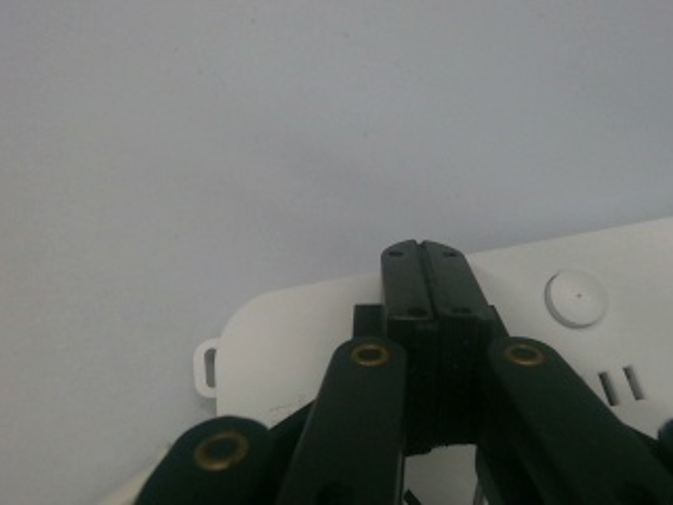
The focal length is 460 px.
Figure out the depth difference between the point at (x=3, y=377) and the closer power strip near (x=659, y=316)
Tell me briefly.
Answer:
The point at (x=3, y=377) is farther by 2.8 centimeters.
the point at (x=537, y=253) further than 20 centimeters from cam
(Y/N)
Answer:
N
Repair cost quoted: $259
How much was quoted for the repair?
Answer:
$259
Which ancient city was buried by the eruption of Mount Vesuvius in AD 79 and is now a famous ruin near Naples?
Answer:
The city was Pompeii.
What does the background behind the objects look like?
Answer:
A plain, pale grey surface
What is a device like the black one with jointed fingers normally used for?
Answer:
Gripping and holding things
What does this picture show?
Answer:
A black mechanical gripper with its fingers together is in front of a white, rounded-corner object that has a round knob-like part and two dark slots.
